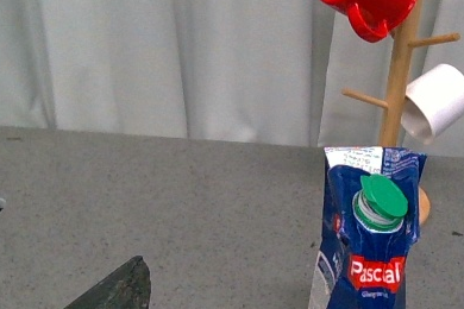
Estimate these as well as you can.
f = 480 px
[request] Moving left or right — which one takes the gripper toward the small white cup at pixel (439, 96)?
[reply] right
[request] Moving forward 50cm, would the gripper's fingertips go farther than the wooden mug tree? Reply YES or NO.
[reply] YES
[request] To land on the small white cup, should the wooden mug tree move up or down on screen?
[reply] down
[request] To align with the stationary gripper, must the wooden mug tree move right? Reply YES or NO.
[reply] NO
